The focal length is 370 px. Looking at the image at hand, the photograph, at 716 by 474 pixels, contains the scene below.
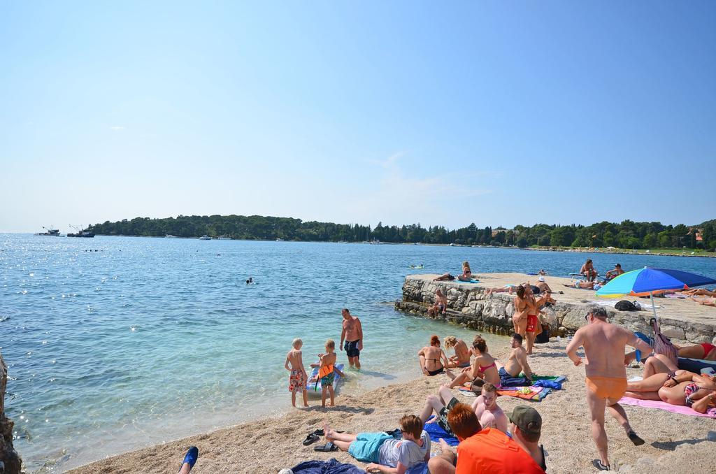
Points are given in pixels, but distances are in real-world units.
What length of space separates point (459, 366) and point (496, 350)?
12.9 feet

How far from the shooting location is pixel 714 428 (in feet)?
17.4

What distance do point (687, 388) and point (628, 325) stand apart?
5.62 m

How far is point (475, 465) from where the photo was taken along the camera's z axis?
283 centimetres

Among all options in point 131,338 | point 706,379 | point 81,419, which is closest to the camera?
point 706,379

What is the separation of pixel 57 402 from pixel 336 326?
9.33 m

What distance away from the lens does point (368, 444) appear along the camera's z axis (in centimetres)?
513

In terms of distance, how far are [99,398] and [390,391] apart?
254 inches

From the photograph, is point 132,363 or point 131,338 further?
point 131,338

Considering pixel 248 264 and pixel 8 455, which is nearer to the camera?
pixel 8 455

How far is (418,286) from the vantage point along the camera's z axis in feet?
67.7

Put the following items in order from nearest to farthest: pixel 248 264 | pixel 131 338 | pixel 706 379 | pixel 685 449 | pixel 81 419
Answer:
pixel 685 449 → pixel 706 379 → pixel 81 419 → pixel 131 338 → pixel 248 264

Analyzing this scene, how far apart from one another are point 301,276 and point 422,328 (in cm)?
2175

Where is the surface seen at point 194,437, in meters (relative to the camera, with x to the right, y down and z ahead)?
(-2.85, 3.50, 6.52)

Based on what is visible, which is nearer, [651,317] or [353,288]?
[651,317]

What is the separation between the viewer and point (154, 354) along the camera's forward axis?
11.4 m

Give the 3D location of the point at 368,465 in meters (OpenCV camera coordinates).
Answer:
(0.13, 2.97, 4.86)

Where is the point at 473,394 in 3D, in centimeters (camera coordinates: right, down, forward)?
(224, 306, 728)

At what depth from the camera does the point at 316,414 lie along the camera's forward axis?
722cm

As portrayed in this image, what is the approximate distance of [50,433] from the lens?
269 inches

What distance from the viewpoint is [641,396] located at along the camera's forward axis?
6449 mm

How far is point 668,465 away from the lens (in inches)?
156

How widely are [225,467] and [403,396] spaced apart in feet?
12.8
